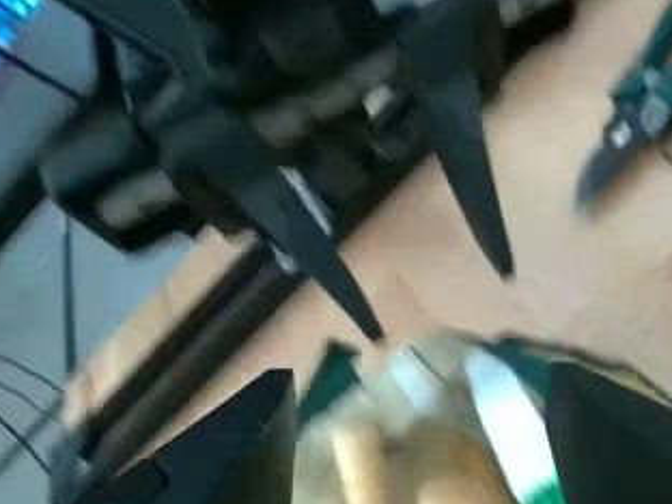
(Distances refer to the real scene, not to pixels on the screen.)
pixel 602,194 to pixel 356,464 dist	23.3 cm
pixel 278,1 to pixel 627,240 dist	24.0 cm
pixel 266,76 to pixel 362,31 dist	3.3 cm
